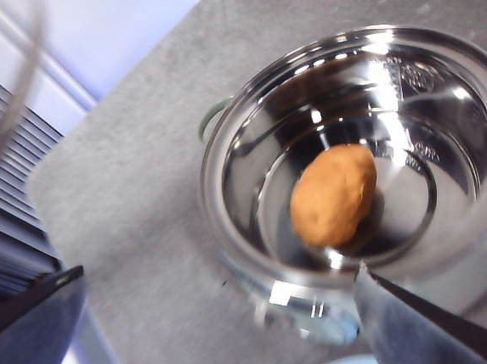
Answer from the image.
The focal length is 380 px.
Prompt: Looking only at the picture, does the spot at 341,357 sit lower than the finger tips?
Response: Yes.

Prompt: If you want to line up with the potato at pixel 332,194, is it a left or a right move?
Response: Right, that's it.

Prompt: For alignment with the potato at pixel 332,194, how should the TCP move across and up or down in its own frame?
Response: Shift 90mm right and 34mm down.

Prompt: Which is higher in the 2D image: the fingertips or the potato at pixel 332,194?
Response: In the 2D image, the potato at pixel 332,194 appears higher than the fingertips.

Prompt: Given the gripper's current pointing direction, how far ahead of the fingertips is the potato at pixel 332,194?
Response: 176mm along the approach axis.

